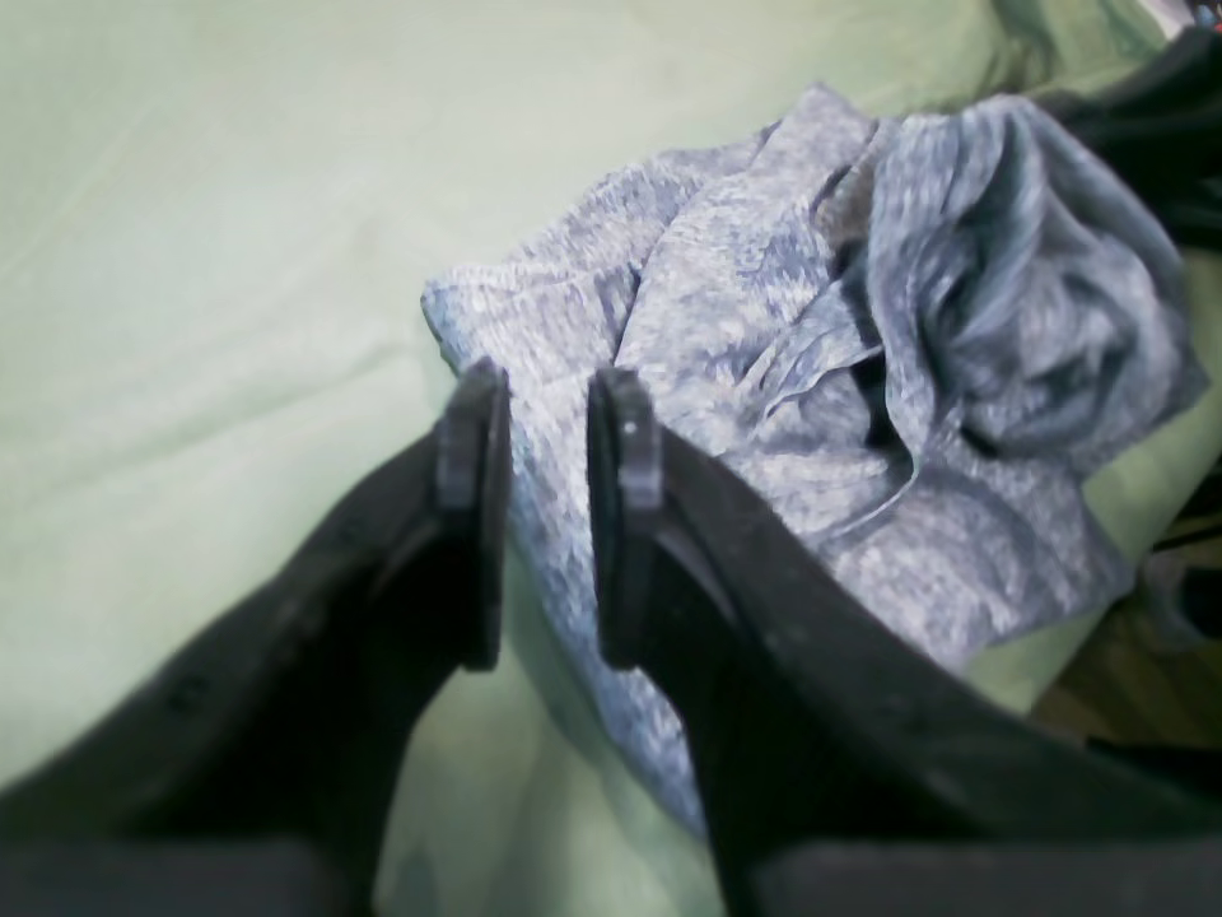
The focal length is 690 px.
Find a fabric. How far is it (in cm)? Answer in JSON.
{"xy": [969, 288], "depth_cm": 21.1}
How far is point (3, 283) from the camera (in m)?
0.189
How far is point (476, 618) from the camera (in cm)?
9.3
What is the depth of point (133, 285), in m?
0.198
